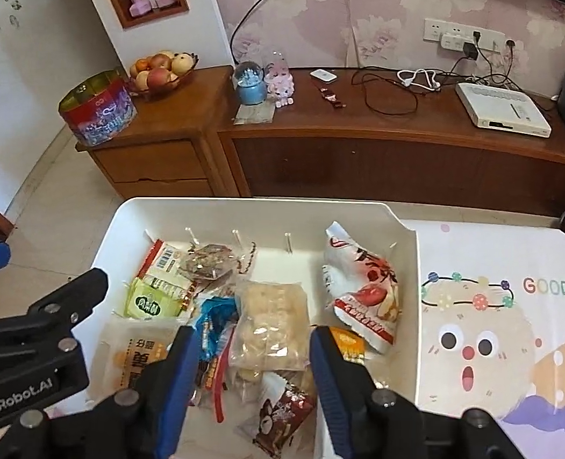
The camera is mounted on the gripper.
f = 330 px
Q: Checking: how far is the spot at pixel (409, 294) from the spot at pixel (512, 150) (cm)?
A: about 94.3 cm
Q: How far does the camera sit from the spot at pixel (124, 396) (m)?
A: about 0.071 m
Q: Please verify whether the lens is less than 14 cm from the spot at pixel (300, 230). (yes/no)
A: no
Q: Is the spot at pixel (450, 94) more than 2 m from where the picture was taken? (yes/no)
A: no
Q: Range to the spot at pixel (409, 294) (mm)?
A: about 259 mm
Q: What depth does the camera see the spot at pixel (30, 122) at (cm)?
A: about 160.0 cm
